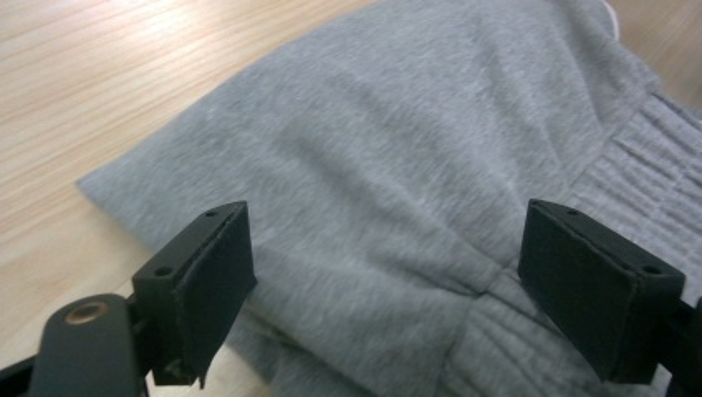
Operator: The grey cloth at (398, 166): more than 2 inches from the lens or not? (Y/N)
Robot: Y.
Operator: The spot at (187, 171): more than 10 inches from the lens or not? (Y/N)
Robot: N.
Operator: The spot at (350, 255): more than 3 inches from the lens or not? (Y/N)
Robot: Y.
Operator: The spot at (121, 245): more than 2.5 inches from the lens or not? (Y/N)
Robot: Y.
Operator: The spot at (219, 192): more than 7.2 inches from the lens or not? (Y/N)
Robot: N.
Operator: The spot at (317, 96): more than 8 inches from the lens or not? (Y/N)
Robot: N.
